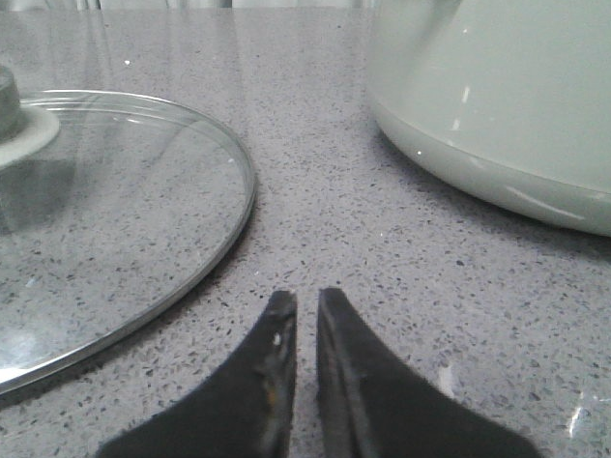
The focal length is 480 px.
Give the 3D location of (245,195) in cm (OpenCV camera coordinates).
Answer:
(-3.1, -1.7, 24.3)

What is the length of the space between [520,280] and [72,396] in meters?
0.169

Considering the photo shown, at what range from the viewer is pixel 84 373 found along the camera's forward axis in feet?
0.519

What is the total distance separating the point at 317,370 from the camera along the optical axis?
0.317ft

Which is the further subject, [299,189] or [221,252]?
[299,189]

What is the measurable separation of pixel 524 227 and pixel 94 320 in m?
0.189

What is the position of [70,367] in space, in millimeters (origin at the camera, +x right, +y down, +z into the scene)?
(-77, 45, 160)

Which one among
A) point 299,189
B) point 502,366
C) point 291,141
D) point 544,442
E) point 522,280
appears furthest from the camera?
point 291,141

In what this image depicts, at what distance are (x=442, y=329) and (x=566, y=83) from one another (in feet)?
0.311

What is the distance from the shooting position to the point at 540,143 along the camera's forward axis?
0.174m

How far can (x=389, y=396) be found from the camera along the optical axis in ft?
0.235

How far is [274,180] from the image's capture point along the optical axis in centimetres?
25.7

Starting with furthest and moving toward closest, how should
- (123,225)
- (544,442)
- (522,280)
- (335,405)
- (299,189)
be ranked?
(299,189) > (123,225) > (522,280) > (544,442) > (335,405)

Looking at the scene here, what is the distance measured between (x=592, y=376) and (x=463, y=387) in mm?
44

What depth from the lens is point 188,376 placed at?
0.158 m

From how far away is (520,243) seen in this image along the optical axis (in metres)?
0.216

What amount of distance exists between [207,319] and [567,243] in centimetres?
16.1

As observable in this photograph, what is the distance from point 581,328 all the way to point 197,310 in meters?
0.141

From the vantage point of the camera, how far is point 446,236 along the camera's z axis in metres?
0.219

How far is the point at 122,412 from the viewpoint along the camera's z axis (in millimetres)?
148

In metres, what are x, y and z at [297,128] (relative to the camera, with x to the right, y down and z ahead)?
(-0.005, -0.066, 0.310)

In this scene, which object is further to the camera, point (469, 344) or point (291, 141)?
point (291, 141)
